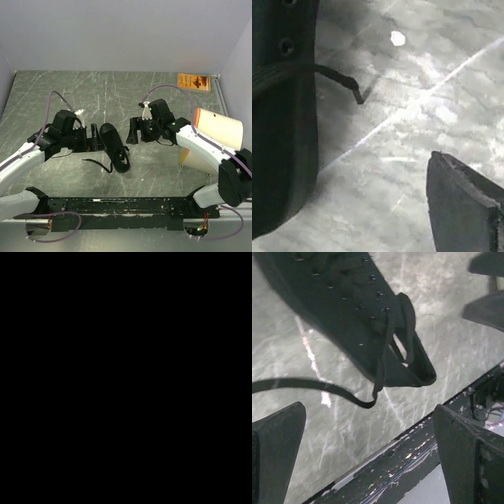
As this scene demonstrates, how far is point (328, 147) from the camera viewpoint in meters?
0.260

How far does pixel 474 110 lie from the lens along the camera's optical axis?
228mm

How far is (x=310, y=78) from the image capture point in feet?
0.745

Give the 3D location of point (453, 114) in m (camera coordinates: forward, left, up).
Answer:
(0.232, -0.032, 0.005)

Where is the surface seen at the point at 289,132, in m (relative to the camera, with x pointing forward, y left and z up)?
(0.221, 0.038, -0.003)

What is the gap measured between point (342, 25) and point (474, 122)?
73 mm

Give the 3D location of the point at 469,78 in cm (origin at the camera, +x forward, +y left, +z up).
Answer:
(22.5, -3.8, 2.0)

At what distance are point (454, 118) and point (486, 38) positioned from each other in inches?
1.46

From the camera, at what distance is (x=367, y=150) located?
0.827ft

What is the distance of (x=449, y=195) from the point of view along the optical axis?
0.124m

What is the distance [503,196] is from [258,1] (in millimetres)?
125

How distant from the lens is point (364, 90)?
0.800ft

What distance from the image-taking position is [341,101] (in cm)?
25.0

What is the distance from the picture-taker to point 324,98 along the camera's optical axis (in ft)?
0.830

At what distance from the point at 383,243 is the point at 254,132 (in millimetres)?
95

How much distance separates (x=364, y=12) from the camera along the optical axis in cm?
23.3
